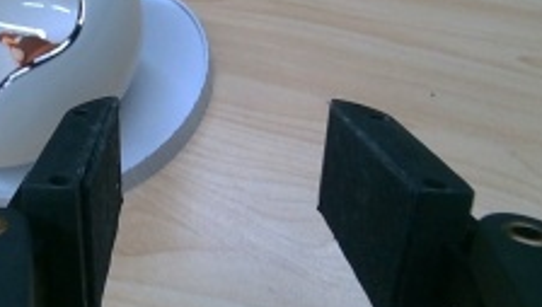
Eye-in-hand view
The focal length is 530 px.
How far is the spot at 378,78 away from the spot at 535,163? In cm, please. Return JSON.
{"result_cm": 8.2}
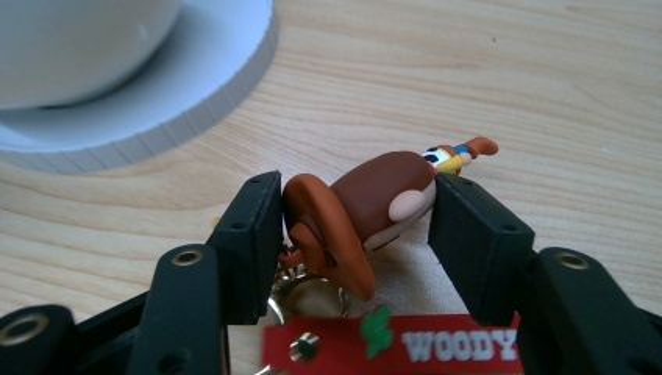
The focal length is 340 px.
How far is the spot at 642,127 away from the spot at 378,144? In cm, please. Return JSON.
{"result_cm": 11.5}
